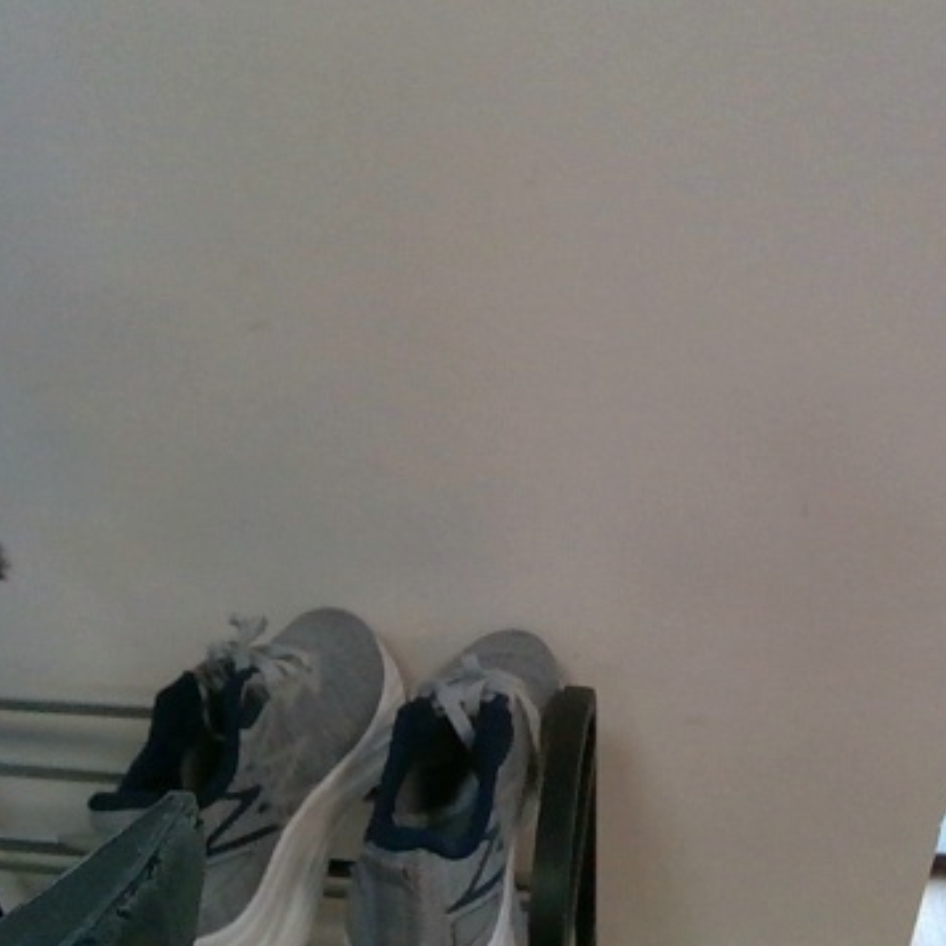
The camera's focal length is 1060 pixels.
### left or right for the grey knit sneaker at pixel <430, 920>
Confirmed: left.

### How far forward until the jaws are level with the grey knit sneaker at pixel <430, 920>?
That'd be 10.8 inches.

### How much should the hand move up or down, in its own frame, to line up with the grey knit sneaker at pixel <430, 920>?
Go 12.1 inches down.

